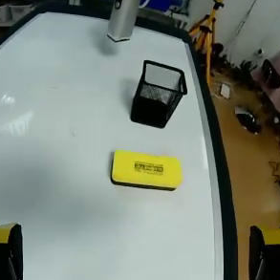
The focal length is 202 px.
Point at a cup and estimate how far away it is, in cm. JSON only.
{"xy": [159, 92], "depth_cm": 32.5}
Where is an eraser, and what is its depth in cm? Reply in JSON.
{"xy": [147, 169], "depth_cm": 30.2}
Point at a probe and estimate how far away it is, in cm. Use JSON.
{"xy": [121, 3], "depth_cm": 33.8}
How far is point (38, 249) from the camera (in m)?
0.219
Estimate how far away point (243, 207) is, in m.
1.276
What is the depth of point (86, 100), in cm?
39.0
